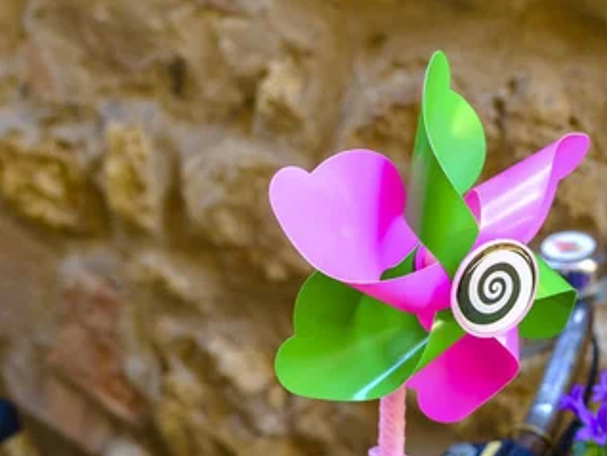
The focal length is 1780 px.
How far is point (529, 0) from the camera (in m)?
1.191
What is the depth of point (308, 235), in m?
0.812
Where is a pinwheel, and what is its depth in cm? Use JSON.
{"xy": [420, 266], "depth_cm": 82.7}
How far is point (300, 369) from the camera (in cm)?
83.2
